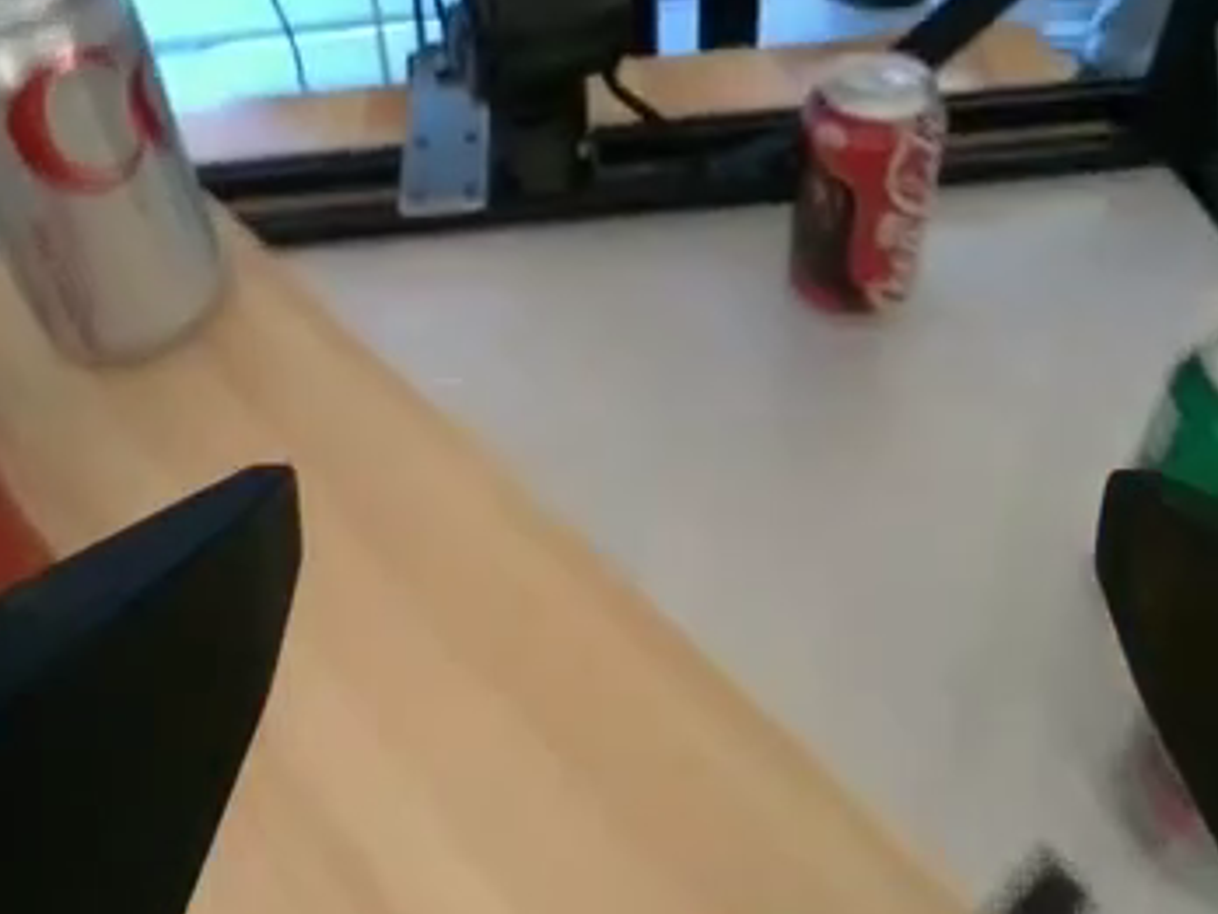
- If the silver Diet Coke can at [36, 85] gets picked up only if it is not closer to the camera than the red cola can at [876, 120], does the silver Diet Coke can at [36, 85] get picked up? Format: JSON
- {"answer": "no"}
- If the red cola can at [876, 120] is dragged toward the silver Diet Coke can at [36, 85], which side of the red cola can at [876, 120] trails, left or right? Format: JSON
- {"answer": "right"}
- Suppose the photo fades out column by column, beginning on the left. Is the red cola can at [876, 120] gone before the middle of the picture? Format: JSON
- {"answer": "no"}
